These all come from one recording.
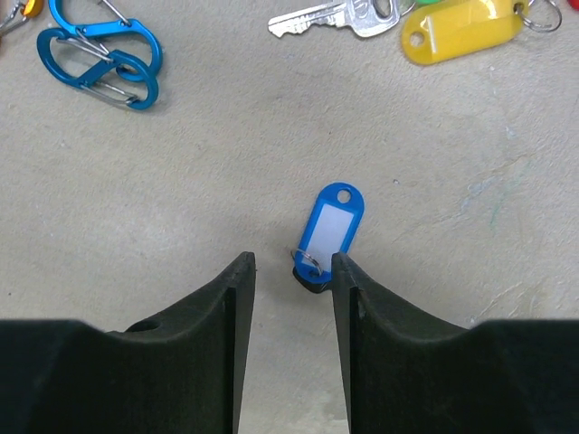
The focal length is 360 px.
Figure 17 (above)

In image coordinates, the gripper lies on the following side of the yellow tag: left.
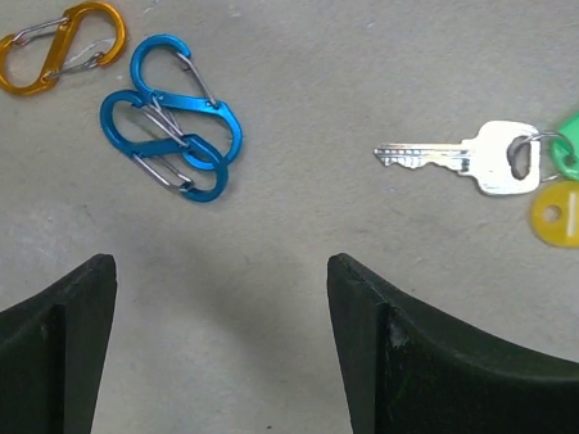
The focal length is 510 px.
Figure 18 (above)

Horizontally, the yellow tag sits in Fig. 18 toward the right.
